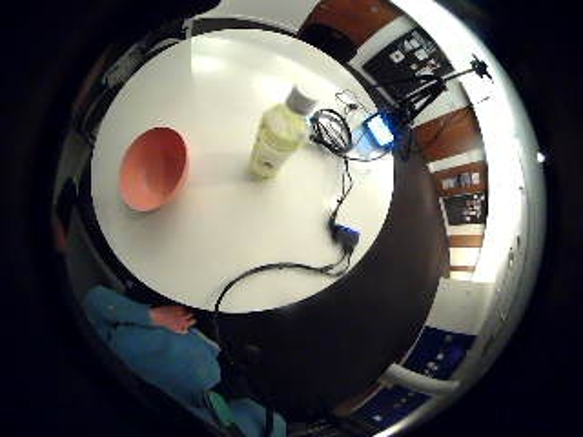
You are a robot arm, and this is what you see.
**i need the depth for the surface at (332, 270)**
Approx. 34.3 cm.

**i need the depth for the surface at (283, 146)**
Approx. 16.5 cm.

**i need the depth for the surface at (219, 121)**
Approx. 25.6 cm.

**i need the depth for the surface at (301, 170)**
Approx. 33.7 cm.

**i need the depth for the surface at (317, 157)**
Approx. 36.5 cm.

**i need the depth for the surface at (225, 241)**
Approx. 24.4 cm.

